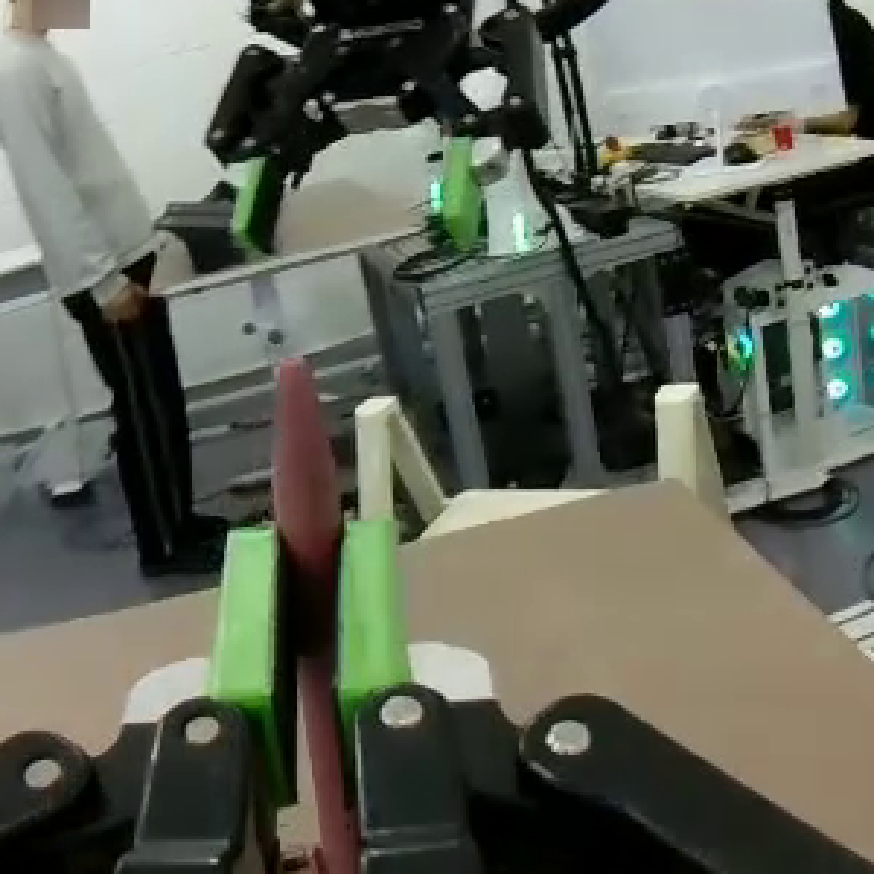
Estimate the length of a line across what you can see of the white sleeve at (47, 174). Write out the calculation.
Physical size ≈ 57.3 cm
Edge pixels: (7, 69), (96, 300)
Size in the image = sqrt((96 - 7)^2 + (300 - 69)^2) = 248 px
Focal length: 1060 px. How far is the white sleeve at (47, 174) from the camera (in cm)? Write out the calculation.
Depth = focal length * physical size / size in the image = 1060 * 57.3 / 248 = 244.9 cm
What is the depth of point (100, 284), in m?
2.418
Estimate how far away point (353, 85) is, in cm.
45.1
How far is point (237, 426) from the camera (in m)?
3.809
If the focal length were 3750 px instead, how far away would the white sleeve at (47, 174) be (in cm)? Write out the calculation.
Depth = focal length * physical size / size in the image = 3750 * 57.3 / 248 = 866.4 cm
